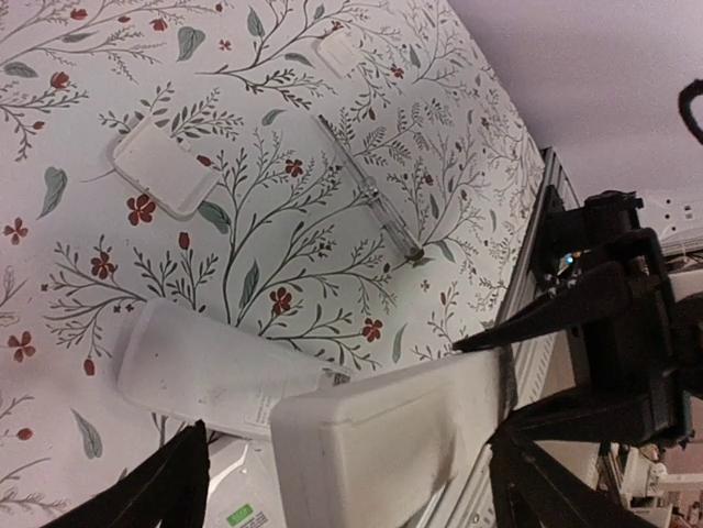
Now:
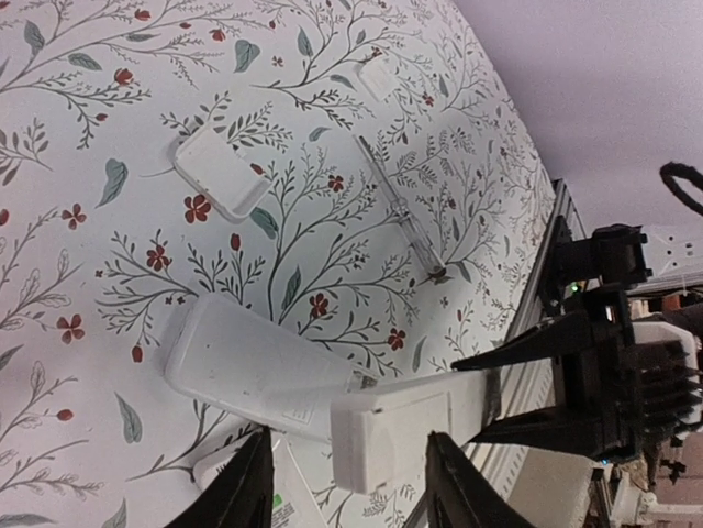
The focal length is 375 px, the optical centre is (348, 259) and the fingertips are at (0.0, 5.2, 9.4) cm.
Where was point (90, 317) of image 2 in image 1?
[39, 333]
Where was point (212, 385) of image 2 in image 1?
[164, 396]
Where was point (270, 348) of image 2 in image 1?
[224, 352]
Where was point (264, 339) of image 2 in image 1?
[216, 343]
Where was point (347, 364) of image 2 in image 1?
[315, 362]
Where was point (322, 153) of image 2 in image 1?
[277, 137]
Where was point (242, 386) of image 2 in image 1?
[196, 395]
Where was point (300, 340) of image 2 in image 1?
[257, 341]
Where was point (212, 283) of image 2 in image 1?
[162, 286]
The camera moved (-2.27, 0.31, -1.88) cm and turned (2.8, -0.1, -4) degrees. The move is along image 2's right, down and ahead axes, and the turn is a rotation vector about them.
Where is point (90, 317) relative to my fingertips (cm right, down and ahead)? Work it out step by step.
Match in image 1: (39, 333)
Lens distortion: too large to triangulate
Depth ~ 14.9 cm
Right of the camera ~ -12.4 cm
Down from the camera ~ 2.8 cm
Offset = (right, down, depth) - fingertips = (-12.4, 2.8, 14.9) - (0.0, 5.2, 9.4) = (-12.4, -2.4, 5.5) cm
Is that point where the fingertips would close? no
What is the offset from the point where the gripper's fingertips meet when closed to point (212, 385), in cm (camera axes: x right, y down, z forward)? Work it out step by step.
Match in image 1: (164, 396)
Lens distortion: too large to triangulate
Depth ~ 16.6 cm
Right of the camera ~ -6.6 cm
Down from the camera ~ 6.1 cm
Offset = (right, down, depth) - fingertips = (-6.6, 6.1, 16.6) - (0.0, 5.2, 9.4) = (-6.6, 0.9, 7.2) cm
Is that point where the fingertips would close? no
